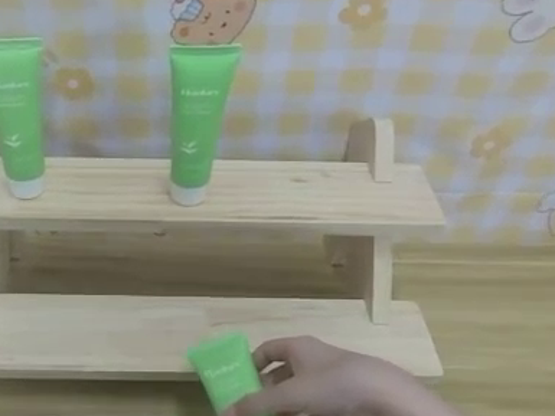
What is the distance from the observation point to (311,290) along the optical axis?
61.1cm

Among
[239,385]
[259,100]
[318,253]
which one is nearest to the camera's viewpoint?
[239,385]

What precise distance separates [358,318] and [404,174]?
0.13 meters

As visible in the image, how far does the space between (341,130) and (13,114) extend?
30.3cm

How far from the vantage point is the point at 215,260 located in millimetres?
636

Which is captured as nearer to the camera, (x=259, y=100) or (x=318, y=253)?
(x=259, y=100)

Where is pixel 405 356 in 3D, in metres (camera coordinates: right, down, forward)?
(0.094, 0.125, 0.528)

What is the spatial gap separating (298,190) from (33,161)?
8.13 inches

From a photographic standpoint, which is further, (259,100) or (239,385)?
(259,100)

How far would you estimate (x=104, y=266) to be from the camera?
607 millimetres

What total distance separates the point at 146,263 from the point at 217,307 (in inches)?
4.32

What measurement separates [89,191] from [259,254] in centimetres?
20.8

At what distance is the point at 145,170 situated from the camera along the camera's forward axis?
532 millimetres

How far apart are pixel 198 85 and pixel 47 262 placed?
0.893 feet

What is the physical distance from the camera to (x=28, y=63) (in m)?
0.41

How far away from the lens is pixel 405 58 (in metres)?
0.58

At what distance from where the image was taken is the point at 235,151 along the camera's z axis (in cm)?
61.2

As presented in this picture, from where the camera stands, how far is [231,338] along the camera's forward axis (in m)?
0.46

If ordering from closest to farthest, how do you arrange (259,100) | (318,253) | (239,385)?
(239,385) → (259,100) → (318,253)

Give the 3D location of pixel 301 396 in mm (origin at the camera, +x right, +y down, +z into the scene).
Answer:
(14, 120, 391)

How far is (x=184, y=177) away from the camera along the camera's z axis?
0.48m

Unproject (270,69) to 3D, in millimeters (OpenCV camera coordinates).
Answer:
(-7, -125, 566)
